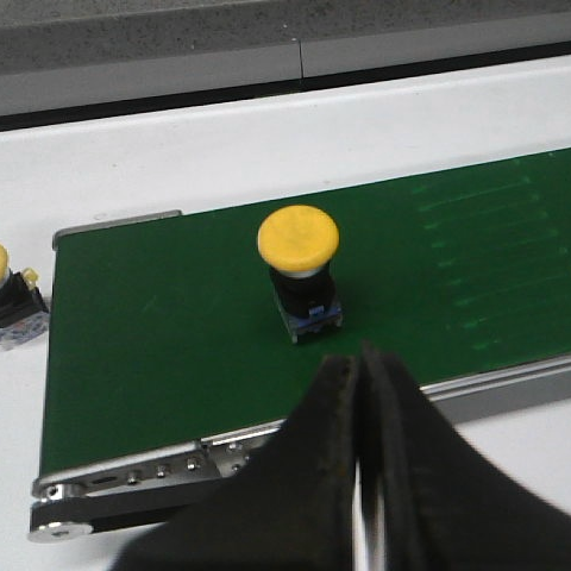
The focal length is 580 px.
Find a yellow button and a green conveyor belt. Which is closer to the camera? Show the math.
Yellow button: pixel (299, 237), depth ≈ 26.9 cm
Green conveyor belt: pixel (547, 255), depth ≈ 35.7 cm
Comparison: 26.9 < 35.7
Closer to the camera: yellow button
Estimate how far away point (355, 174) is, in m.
0.490
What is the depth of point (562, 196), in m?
0.384
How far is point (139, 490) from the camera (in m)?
0.285
